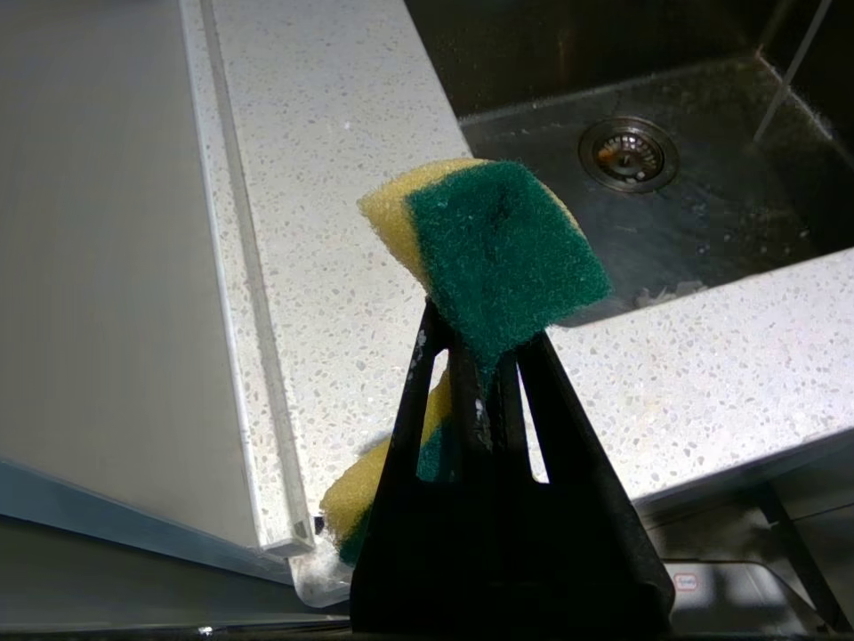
Tell me the width of the drain strainer near (628,152) in the real world. Use cm. Roughly is fine.

11 centimeters

How far is the drain strainer near (628,152) from me, looking through this camera? Use cm. Roughly is fine.

67 centimeters

